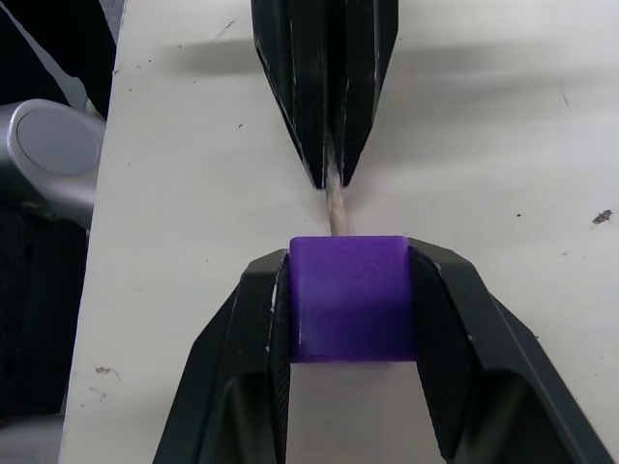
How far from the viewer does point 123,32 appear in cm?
16.1

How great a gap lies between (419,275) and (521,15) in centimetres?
13.6

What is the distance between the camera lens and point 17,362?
23.5 centimetres

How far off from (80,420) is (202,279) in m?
0.05

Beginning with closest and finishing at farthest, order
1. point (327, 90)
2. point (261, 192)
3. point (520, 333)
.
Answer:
point (520, 333) < point (327, 90) < point (261, 192)

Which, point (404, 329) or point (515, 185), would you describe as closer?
point (404, 329)

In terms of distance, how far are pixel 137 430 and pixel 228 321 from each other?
0.06 metres

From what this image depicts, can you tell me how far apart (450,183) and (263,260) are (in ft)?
0.23

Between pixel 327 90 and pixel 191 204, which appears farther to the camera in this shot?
pixel 191 204

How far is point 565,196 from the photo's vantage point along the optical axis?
120 millimetres

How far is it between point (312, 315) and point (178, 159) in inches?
3.23

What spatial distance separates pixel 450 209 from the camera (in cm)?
11.9

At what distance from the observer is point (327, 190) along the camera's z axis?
10.6cm

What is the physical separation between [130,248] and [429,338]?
94 millimetres

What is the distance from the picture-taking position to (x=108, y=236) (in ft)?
0.40

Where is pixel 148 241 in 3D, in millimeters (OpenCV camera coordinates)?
(-51, 4, 121)

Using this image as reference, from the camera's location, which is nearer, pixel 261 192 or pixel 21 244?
pixel 261 192

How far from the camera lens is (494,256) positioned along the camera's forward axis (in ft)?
0.37

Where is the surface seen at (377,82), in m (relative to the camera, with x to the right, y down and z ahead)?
(0.017, -0.036, 0.093)

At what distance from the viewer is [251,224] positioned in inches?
4.76

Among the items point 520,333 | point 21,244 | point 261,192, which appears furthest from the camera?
point 21,244

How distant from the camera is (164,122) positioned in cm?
14.1

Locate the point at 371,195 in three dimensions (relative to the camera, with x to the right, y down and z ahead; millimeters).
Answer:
(20, -11, 122)
